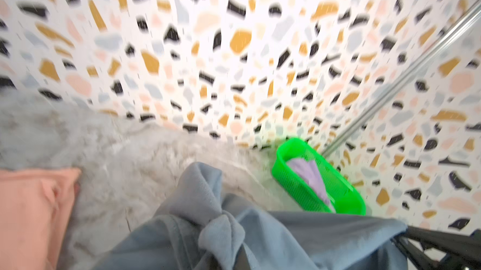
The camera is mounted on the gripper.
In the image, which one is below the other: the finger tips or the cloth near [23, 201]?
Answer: the finger tips
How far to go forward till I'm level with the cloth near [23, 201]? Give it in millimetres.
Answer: about 163mm
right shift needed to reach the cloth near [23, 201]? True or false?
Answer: false
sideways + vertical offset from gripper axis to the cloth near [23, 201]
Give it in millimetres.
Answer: 323mm to the left, then 109mm down
